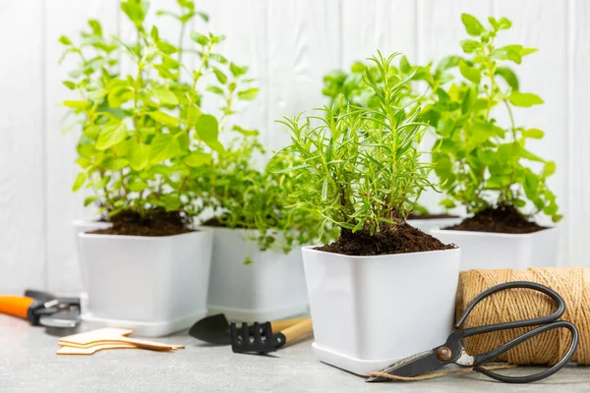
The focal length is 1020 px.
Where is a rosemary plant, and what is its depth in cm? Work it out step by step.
Pixel: (361, 157)
Endpoints: (337, 226), (396, 55)
Size in pixels = sqrt((396 - 337)^2 + (226 - 55)^2) = 181 px
Actual size: about 15.0 cm
Depth = focal length * actual size / size in pixels = 1020 * 15.0 / 181 = 84.5 cm
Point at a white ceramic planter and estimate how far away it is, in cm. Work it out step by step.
Pixel: (380, 306)
Endpoints: (313, 317), (454, 292)
Size in pixels = sqrt((454 - 313)^2 + (317 - 292)^2) = 143 px
Actual size: about 11.9 cm
Depth = focal length * actual size / size in pixels = 1020 * 11.9 / 143 = 84.9 cm
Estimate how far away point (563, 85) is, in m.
1.176
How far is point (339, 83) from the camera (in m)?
1.150
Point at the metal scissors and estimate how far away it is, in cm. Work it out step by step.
Pixel: (479, 360)
Endpoints: (367, 379), (569, 322)
Size in pixels = sqrt((569 - 367)^2 + (379 - 322)^2) = 210 px
Actual size: about 17.0 cm
Depth = focal length * actual size / size in pixels = 1020 * 17.0 / 210 = 82.6 cm
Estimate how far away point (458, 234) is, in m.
0.997
